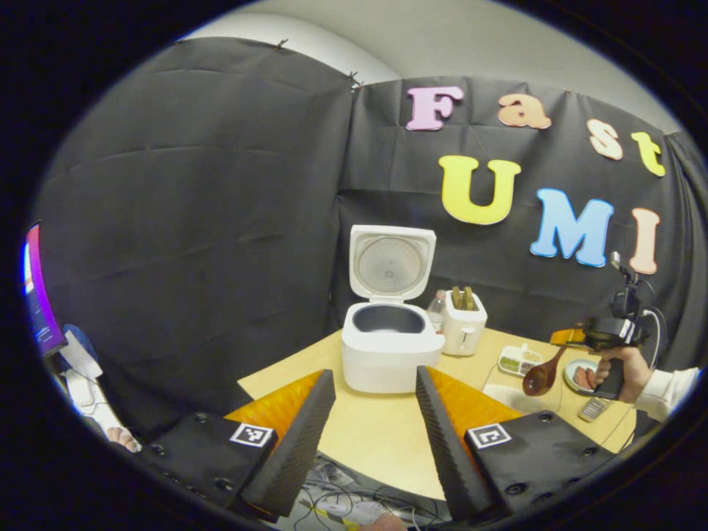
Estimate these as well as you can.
Q1. Tell me the distance between the white rice cooker at pixel (391, 350) and point (441, 316). Report lengths in cm. Roughly is fine.
A1. Somewhere around 35 cm.

Q2. What's the z-distance of the white rice cooker at pixel (391, 350) from the camera, in cm? Roughly is fine.
A2. Its depth is about 49 cm.

Q3. Along the camera's optical axis, how much farther is point (242, 341) than point (273, 124), in cm? Roughly is fine.
A3. Approximately 14 cm.

Q4. Could you tell me how far apart point (242, 341) and point (479, 223) really are, in cm? Roughly is fine.
A4. That's roughly 127 cm.

Q5. In this picture, how far from the camera is point (327, 324), in cm? Roughly is fine.
A5. About 156 cm.

Q6. Which of these is closer to the viewer: point (479, 223) or point (202, 304)?
A6. Point (202, 304) is nearer the lens.

